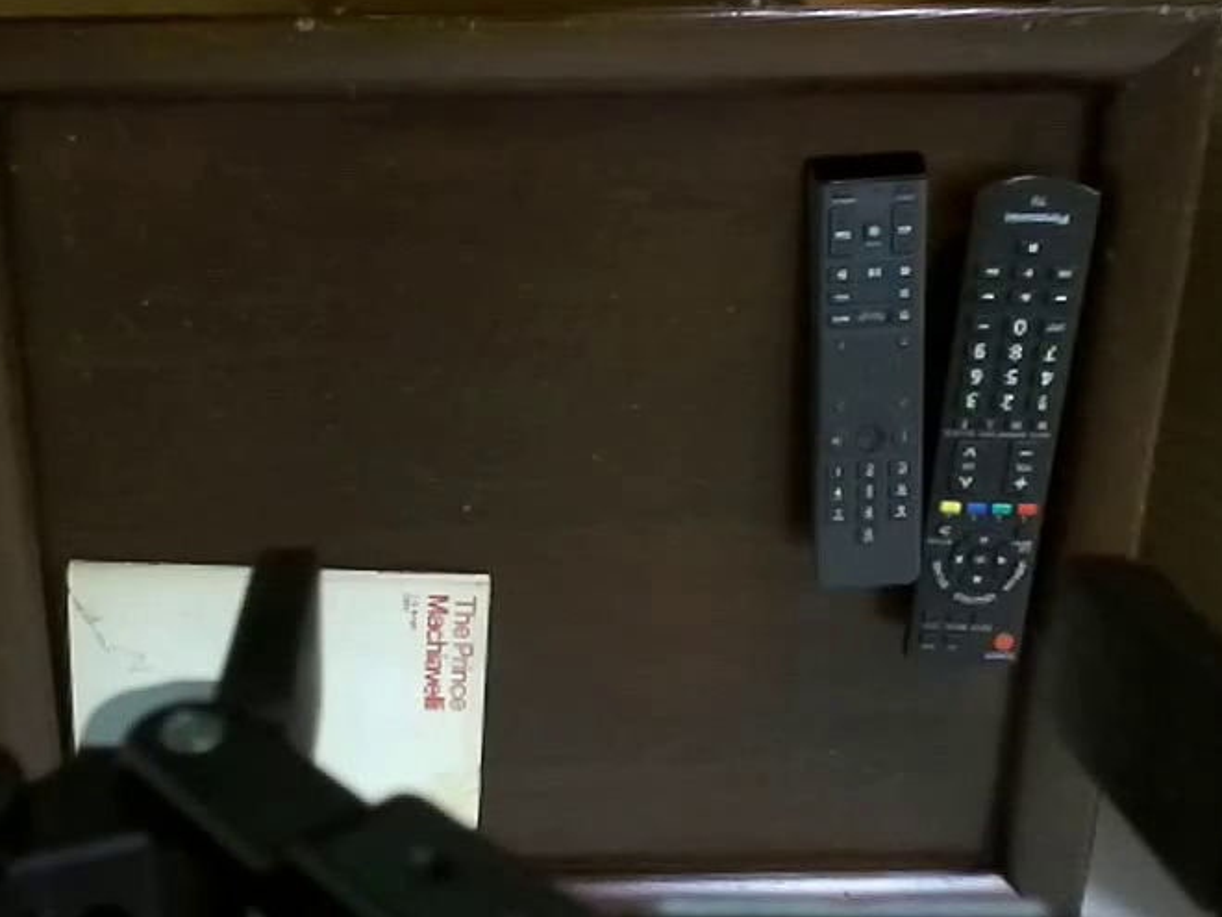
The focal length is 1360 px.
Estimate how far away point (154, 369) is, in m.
0.579
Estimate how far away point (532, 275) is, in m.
0.566
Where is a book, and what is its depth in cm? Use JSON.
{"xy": [389, 671], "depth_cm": 62.2}
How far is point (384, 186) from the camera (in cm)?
55.4
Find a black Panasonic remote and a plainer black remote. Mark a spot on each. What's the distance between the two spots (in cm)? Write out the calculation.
Black Panasonic remote: pixel (1010, 414), depth: about 55.6 cm
Plainer black remote: pixel (869, 367), depth: about 55.5 cm
Offset in the image plane: about 6.1 cm
Depth offset = 55.6 - 55.5 = 0.1 cm
Distance = sqrt(offset in the image plane^2 + depth offset^2) = sqrt(6.1^2 + 0.1^2) = 6.1 cm
